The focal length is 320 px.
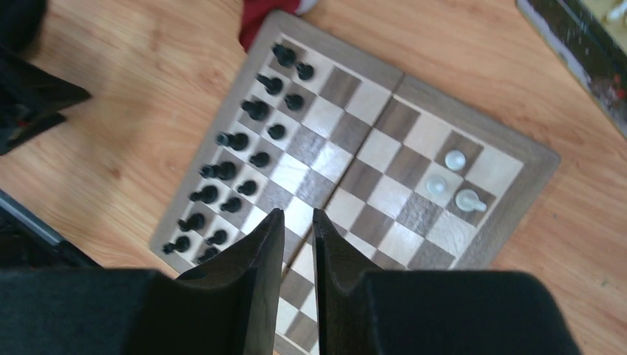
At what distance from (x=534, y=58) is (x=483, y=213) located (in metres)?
0.14

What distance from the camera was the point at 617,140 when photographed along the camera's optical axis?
0.26 meters

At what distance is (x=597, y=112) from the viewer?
265 mm

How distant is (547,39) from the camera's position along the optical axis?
26.9 cm

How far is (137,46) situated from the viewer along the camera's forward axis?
0.38 meters

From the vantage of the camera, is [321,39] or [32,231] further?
[32,231]

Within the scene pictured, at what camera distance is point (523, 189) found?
0.26m

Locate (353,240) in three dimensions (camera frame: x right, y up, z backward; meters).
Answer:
(0.039, -0.060, -0.292)

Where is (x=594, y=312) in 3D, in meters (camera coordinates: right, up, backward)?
(0.242, -0.117, -0.269)

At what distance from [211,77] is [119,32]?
5.57 inches

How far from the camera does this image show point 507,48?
0.921 ft

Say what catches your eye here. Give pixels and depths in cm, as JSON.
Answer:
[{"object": "board", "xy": [378, 150], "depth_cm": 28.4}]

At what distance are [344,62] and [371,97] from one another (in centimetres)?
4.1

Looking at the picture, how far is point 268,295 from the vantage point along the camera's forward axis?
0.324 ft

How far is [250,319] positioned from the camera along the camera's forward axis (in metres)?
0.07

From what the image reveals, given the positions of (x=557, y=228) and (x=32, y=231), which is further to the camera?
(x=32, y=231)

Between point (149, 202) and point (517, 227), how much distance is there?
0.39 meters
